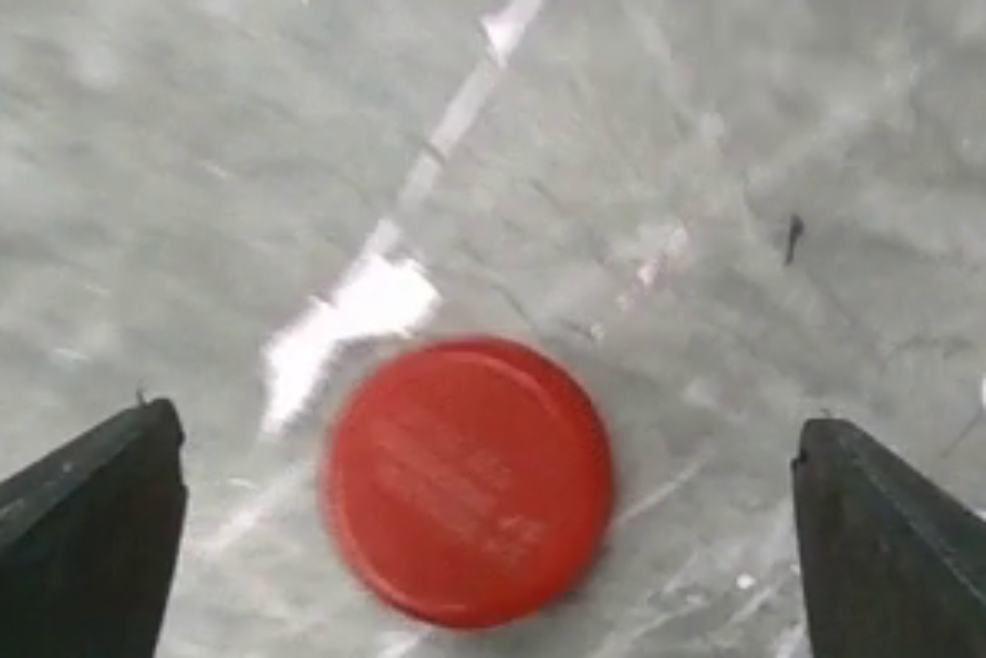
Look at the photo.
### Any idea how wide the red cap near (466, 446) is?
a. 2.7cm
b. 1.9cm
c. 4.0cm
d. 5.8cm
c

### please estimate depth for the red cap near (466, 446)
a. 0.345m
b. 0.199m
b

